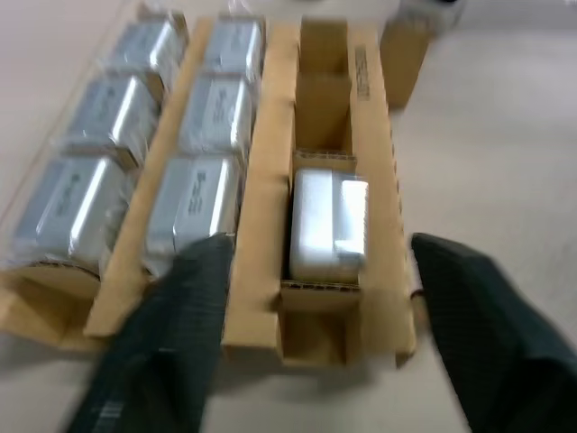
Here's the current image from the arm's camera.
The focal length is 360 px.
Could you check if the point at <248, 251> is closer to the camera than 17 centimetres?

Yep

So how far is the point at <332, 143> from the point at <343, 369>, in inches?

4.3 inches

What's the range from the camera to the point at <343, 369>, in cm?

12.9 centimetres

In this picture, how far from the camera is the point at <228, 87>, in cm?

15.1 centimetres

